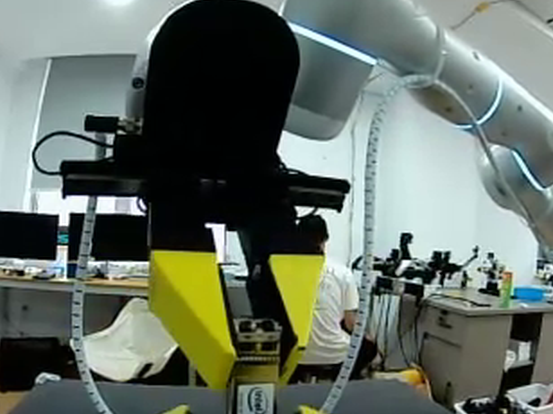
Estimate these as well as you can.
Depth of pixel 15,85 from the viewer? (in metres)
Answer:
approx. 2.68 m
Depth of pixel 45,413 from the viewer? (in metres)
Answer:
approx. 0.40 m
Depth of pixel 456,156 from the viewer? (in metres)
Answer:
approx. 3.41 m
